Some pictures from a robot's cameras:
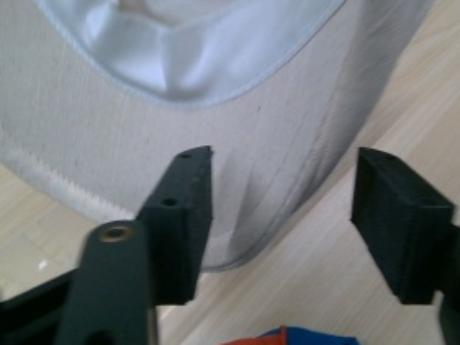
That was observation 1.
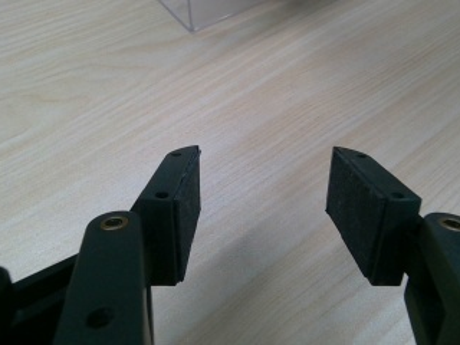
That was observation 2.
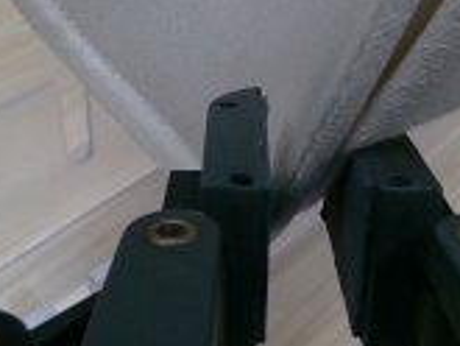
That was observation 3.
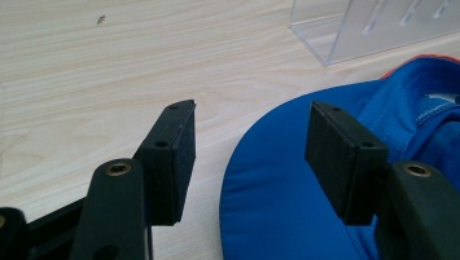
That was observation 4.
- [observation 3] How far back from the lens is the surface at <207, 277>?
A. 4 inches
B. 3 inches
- B
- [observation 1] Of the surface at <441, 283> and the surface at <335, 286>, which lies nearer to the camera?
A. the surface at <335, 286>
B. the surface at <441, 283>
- B
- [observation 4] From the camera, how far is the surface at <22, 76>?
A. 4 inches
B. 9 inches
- B
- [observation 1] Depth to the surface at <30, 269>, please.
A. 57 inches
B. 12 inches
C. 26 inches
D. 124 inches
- B
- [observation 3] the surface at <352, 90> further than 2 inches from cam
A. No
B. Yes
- B
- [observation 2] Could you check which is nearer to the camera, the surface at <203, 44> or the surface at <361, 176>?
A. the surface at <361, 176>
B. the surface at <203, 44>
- A
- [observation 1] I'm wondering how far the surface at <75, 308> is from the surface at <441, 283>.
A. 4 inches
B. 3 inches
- B
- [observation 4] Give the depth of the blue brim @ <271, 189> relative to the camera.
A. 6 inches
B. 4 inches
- A
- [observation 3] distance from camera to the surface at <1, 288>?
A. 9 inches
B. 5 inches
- A
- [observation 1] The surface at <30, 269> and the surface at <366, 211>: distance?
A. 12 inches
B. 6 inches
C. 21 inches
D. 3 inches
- A
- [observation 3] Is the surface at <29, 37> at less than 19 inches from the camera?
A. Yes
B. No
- A
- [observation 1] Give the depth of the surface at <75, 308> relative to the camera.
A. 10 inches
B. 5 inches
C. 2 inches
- C
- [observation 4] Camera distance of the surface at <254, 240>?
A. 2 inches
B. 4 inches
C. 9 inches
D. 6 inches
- D
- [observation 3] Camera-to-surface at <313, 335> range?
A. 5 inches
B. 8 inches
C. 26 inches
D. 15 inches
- B
